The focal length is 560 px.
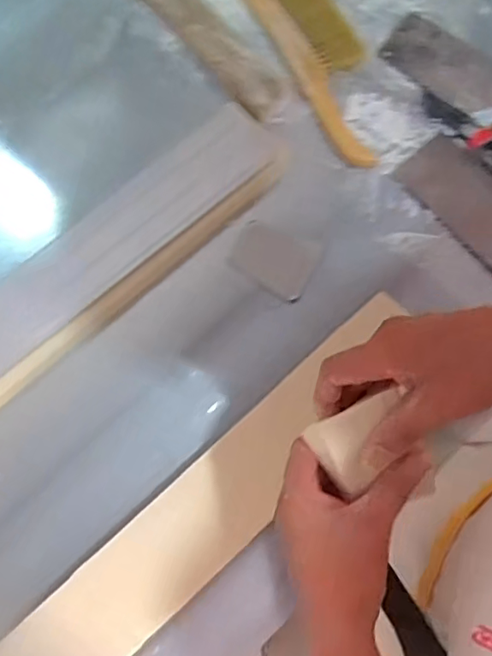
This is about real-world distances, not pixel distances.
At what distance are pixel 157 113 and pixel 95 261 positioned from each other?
0.214 meters

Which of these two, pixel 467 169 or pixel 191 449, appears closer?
pixel 191 449

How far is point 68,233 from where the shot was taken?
2.421ft

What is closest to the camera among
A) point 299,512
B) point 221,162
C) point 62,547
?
point 299,512

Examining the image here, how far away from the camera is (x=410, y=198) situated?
72.3 cm

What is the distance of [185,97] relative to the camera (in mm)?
740

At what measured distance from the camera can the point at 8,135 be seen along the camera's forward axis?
2.503 ft

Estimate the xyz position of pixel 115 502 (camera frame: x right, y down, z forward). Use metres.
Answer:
(-0.148, 0.198, 0.623)

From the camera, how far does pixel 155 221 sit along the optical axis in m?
0.690

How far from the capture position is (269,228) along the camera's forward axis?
2.284ft

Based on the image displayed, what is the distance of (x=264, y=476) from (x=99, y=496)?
0.187 m

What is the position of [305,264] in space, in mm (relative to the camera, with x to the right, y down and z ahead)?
(74, -78, 695)

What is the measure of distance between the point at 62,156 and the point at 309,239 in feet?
1.162

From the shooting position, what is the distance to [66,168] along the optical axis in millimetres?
759

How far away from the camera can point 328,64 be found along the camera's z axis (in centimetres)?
74.1

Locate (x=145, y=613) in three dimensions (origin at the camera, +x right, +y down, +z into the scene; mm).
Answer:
(-105, 300, 574)

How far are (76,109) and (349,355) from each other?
58.1cm

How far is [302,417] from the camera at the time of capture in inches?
24.43

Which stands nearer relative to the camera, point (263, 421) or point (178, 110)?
point (263, 421)

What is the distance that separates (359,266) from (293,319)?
0.109m

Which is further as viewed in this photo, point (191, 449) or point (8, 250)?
point (8, 250)

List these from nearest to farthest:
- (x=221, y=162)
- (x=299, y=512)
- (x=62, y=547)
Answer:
(x=299, y=512), (x=62, y=547), (x=221, y=162)
